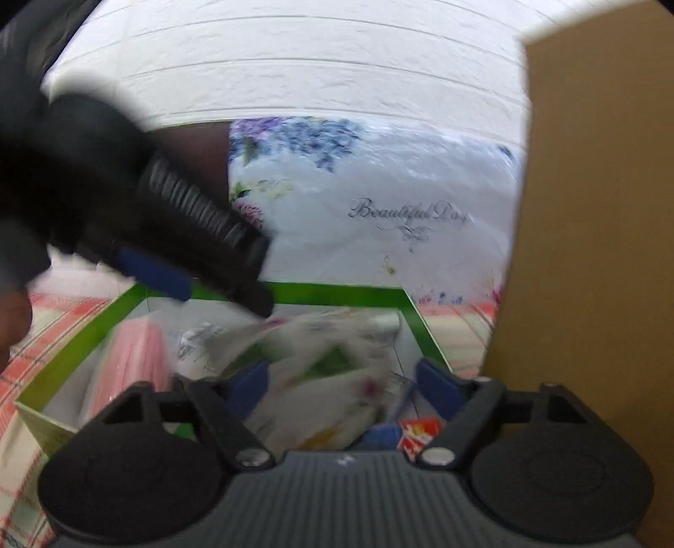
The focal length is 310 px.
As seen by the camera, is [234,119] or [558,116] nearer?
[558,116]

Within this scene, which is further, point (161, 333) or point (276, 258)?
point (276, 258)

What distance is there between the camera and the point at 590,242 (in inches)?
3.95

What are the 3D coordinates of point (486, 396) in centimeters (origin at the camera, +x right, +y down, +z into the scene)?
(4.1, 3.0, 8.2)

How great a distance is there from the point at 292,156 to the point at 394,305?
0.22 metres

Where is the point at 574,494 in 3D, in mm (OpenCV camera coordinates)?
(42, 37, 37)

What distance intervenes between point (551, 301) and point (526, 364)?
3.9 centimetres

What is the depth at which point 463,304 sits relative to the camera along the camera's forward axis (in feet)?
1.48

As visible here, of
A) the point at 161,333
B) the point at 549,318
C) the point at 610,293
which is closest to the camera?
the point at 610,293

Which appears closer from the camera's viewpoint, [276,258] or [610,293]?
[610,293]

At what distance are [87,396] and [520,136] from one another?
2.031ft

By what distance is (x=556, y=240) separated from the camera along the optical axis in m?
0.12

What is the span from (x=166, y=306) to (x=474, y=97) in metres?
0.49

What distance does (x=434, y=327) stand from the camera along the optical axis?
0.37 metres

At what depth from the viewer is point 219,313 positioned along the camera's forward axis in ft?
0.98

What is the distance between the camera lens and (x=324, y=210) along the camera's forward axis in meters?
0.39

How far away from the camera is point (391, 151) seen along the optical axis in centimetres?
37.4

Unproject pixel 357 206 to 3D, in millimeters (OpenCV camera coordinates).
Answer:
(15, -110, 393)

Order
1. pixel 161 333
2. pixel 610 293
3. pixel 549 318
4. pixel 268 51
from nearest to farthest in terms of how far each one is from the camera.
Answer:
pixel 610 293, pixel 549 318, pixel 161 333, pixel 268 51

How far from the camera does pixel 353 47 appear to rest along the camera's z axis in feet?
1.10

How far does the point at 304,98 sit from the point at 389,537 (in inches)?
17.24

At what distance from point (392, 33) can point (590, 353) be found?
18.00 inches

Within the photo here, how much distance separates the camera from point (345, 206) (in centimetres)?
39.2
